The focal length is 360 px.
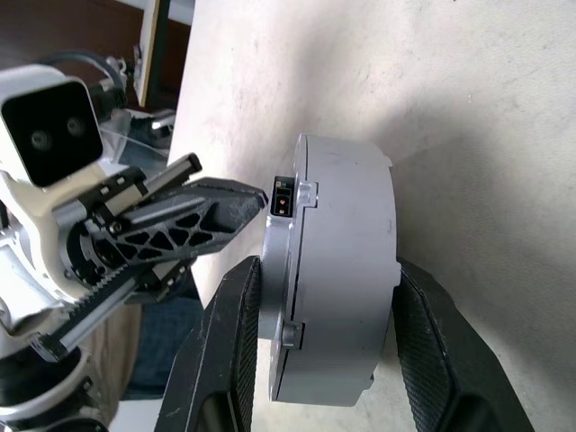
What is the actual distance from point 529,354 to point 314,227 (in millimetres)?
62

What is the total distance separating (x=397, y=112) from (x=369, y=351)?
99 millimetres

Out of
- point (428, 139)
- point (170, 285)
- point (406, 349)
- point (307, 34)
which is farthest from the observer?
point (307, 34)

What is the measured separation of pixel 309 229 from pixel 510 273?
55 millimetres

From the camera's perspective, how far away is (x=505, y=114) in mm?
100

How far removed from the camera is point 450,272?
0.107 metres

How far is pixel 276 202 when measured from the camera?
9.5 cm

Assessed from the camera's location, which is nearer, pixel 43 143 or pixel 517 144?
pixel 517 144

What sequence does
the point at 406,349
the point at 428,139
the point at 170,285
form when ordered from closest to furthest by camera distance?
the point at 406,349 < the point at 428,139 < the point at 170,285

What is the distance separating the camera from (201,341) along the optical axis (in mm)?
68

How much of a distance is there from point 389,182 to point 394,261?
22 millimetres

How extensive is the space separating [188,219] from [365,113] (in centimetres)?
9.3

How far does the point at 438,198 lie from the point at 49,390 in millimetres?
287

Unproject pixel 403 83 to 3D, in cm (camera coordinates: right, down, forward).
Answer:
(4.9, -5.4, 14.3)

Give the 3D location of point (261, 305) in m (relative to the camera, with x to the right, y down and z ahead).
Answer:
(-0.006, 0.023, 0.092)

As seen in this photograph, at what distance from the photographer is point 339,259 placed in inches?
3.26

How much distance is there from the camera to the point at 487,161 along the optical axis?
102mm

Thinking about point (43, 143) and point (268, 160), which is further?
point (268, 160)

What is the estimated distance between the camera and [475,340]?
0.220ft

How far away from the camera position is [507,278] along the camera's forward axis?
0.093 metres

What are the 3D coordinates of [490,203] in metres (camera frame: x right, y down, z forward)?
(0.058, -0.003, 0.099)

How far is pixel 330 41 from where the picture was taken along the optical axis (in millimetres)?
199

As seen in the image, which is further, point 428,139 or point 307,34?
point 307,34
